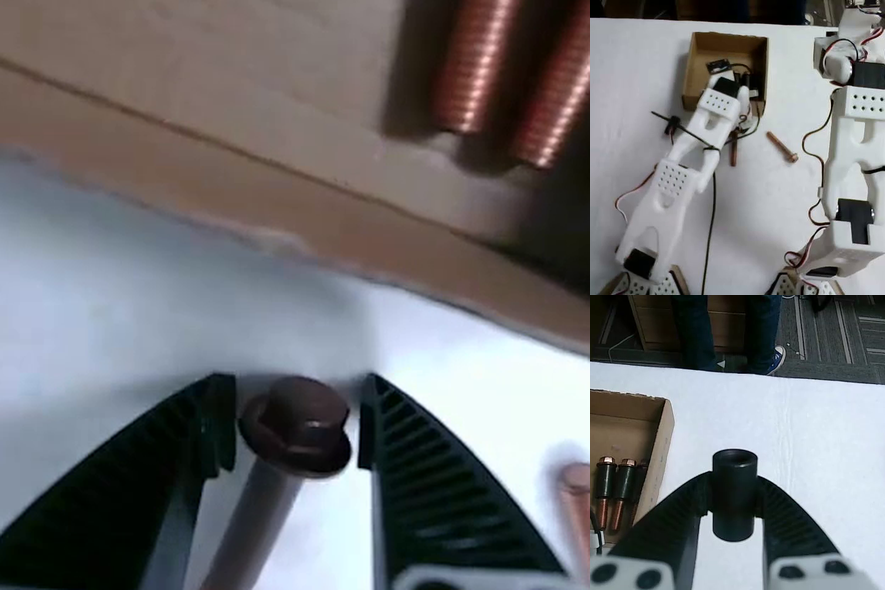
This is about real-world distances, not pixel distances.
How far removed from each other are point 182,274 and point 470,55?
0.060 meters

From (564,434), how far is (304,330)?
59 mm

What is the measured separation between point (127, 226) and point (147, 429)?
0.036 m

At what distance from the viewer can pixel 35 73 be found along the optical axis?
0.332ft

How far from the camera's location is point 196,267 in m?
0.118

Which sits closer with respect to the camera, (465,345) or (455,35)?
(455,35)

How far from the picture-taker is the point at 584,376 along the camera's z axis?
13.1 cm

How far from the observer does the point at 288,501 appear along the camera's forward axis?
125 millimetres

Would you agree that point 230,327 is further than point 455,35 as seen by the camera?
Yes

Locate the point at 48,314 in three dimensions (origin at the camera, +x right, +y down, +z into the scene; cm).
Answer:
(-4.7, 0.4, 12.0)

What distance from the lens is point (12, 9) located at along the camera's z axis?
0.098 meters

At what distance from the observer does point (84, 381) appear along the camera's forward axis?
0.124m

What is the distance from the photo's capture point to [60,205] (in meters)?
0.113

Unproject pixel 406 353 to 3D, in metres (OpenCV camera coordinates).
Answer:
(0.022, 0.012, 0.127)

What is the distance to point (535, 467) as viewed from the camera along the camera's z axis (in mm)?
137

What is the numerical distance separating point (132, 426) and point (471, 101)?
0.077m

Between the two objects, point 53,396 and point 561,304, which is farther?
point 53,396

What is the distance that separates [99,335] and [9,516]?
0.046m

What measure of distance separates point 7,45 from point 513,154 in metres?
0.083

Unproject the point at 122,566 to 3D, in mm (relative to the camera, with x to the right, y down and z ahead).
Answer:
(-22, 35, 82)

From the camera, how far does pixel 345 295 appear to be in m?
0.122
